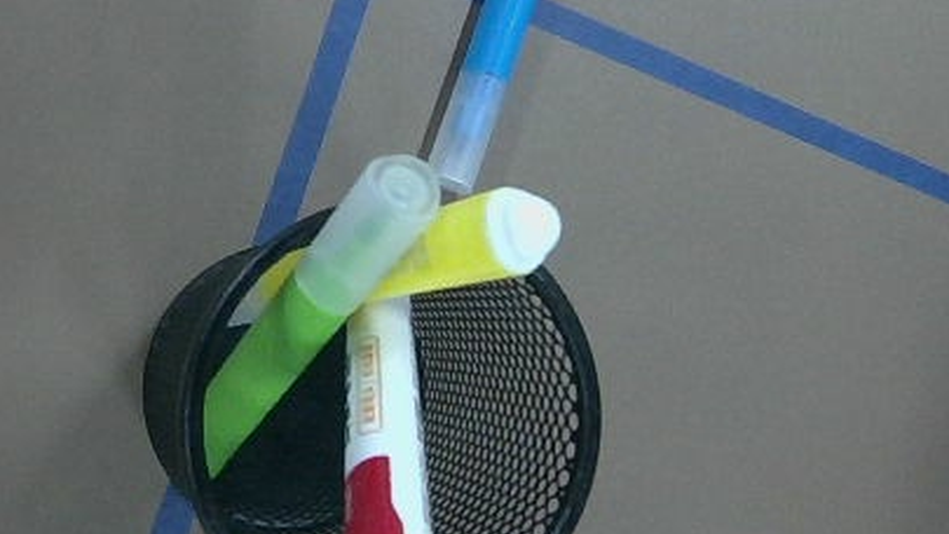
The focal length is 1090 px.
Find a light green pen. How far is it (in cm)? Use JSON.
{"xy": [392, 202], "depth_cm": 20.6}
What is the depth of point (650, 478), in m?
0.34
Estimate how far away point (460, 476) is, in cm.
27.7
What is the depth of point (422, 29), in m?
0.34
